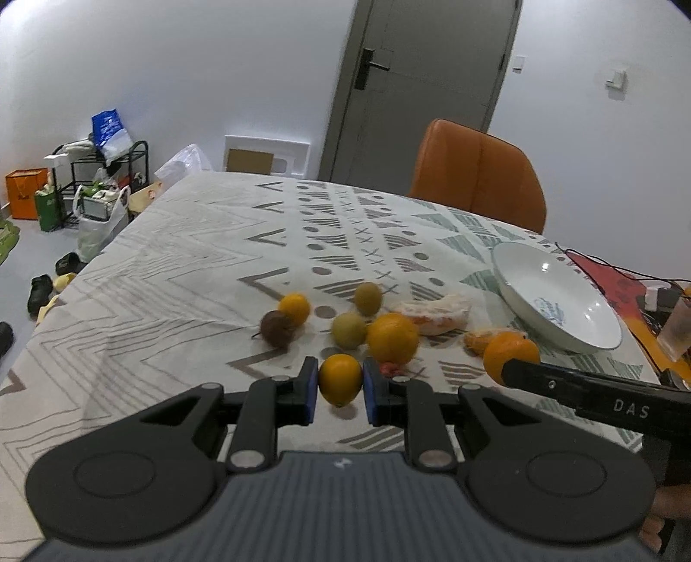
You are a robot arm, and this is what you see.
> Tell me the distance between the camera and pixel [402, 143].
Options: 3 feet | 5 feet
5 feet
> Tell me the distance between the camera and pixel [384, 157].
Options: 5 feet | 3 feet
5 feet
> Tell me the distance between the camera and pixel [252, 161]. Round it.
5 feet
> Tell me the distance between the camera and pixel [72, 243].
Options: 1 foot | 4 feet | 2 feet | 9 feet
4 feet
> Which one is farther, camera-wise: pixel [189, 424] or pixel [195, 485]?
Options: pixel [189, 424] | pixel [195, 485]
pixel [189, 424]
